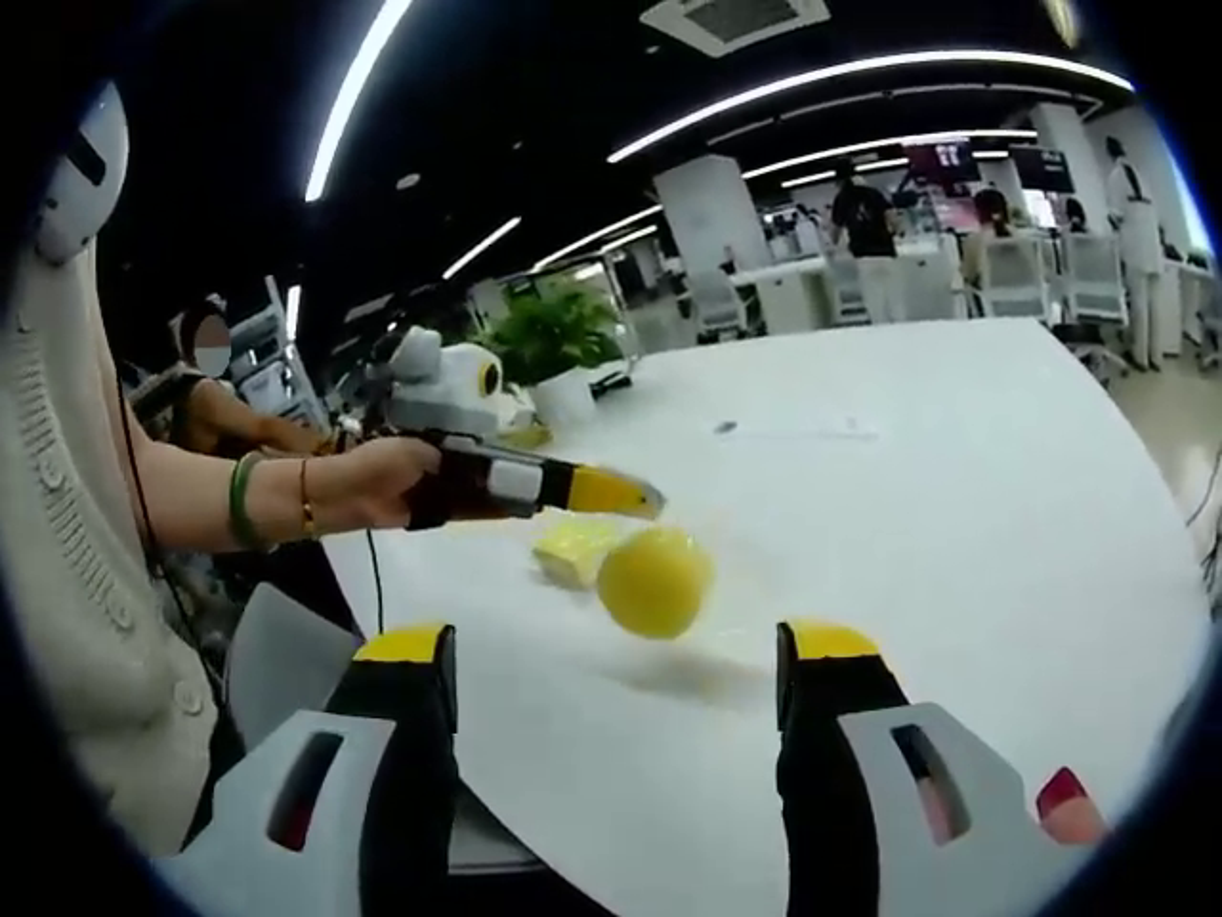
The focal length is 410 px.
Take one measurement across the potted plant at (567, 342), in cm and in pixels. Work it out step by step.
True size ≈ 27.2 cm
Endpoints: (521, 385), (607, 307)
Size in the image = sqrt((607 - 521)^2 + (385 - 307)^2) = 116 px
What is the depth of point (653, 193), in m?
4.643
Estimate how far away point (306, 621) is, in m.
0.383
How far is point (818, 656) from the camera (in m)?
0.076
